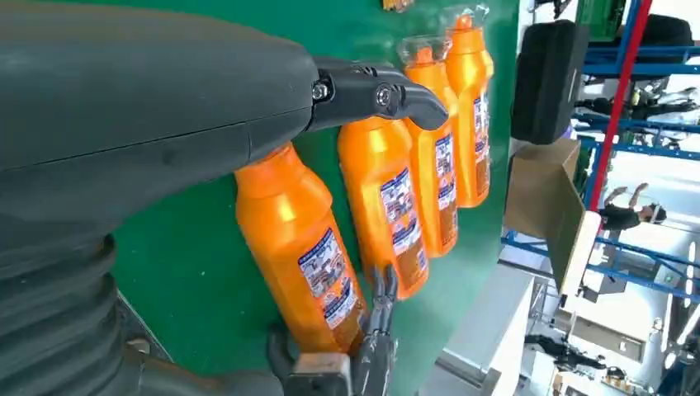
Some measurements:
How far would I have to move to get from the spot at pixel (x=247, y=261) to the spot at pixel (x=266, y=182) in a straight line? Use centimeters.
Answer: 10.9cm
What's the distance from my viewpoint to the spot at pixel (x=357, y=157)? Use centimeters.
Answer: 36.7cm
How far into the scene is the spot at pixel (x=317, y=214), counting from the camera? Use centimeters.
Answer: 30.3cm
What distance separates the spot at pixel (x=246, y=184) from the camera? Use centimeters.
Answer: 27.8cm
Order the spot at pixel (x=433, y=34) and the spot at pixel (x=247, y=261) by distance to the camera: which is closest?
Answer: the spot at pixel (x=247, y=261)
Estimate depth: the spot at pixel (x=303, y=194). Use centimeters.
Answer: 29.3cm
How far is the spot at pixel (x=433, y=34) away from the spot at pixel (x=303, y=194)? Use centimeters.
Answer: 32.9cm
